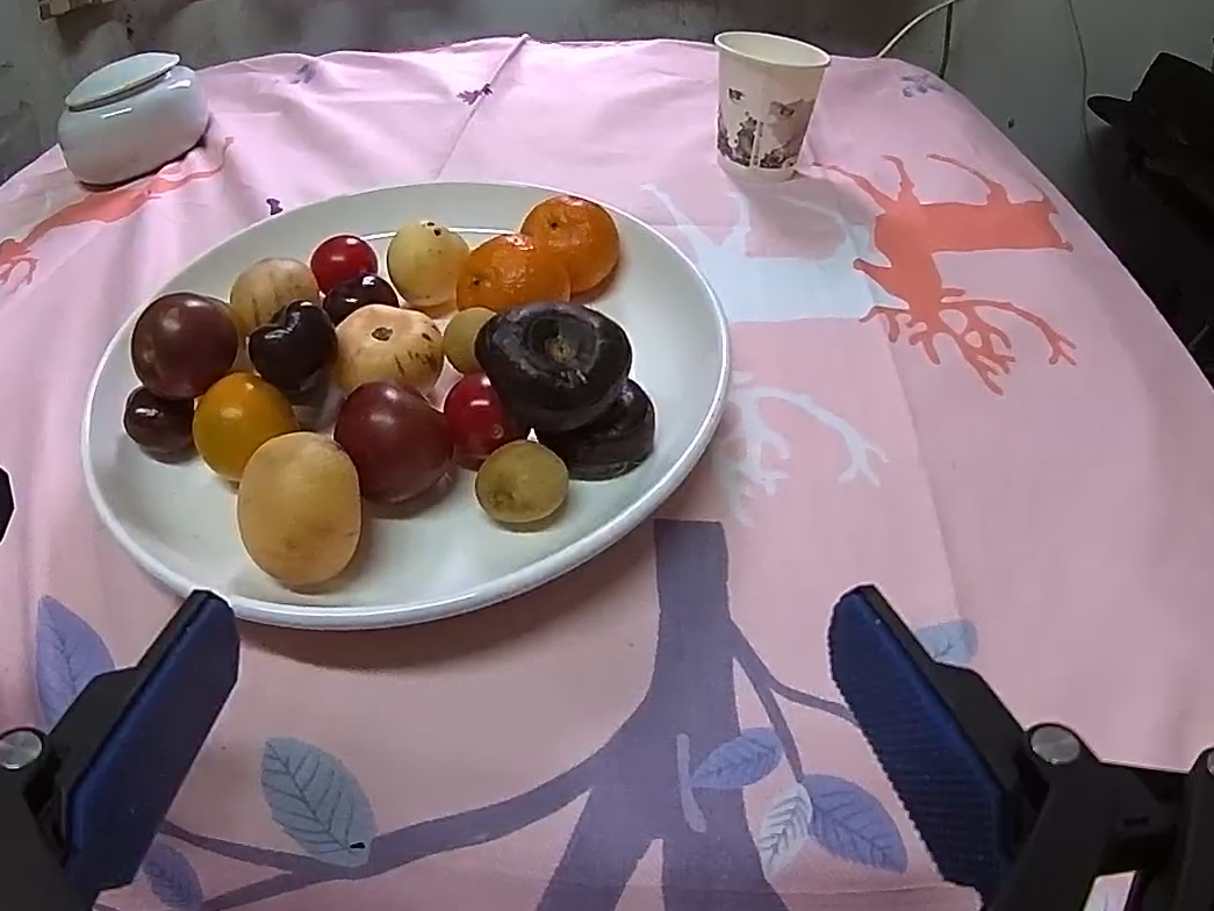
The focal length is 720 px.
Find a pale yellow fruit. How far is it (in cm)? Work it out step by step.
Position in the image: (299, 496)
Opposite edges: (299, 431), (299, 587)
Apparent size = 587 - 431 = 156 px
True size ≈ 4.6 cm
Distance = focal length × true size / apparent size = 720 × 4.6 / 156 = 21.2 cm
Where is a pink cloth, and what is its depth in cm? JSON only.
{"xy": [562, 858], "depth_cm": 15.5}
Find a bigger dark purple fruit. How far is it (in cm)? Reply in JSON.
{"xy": [182, 344], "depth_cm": 23.1}
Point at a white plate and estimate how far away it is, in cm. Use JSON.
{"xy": [440, 559], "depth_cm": 22.1}
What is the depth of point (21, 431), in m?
0.282
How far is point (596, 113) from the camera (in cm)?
50.9
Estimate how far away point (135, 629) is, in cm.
20.6
